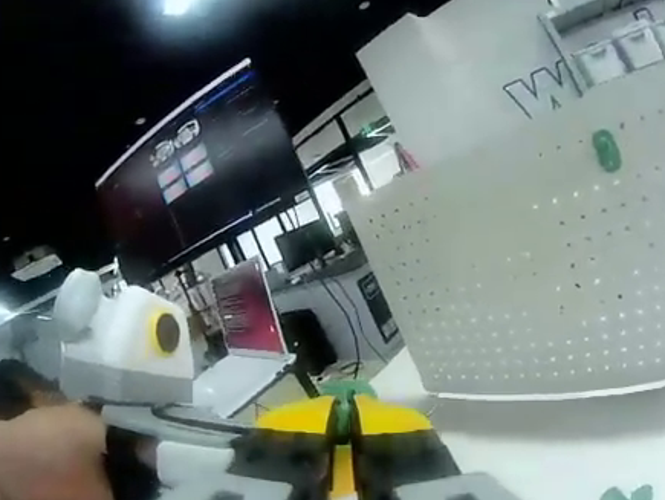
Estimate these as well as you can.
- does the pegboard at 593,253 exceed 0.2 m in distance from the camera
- Yes
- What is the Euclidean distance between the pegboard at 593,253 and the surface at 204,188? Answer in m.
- Around 0.72 m
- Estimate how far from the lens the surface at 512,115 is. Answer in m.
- Around 2.24 m
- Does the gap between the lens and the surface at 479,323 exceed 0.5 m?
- No
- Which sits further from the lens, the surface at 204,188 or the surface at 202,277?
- The surface at 202,277
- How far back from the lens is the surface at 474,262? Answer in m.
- Around 0.38 m
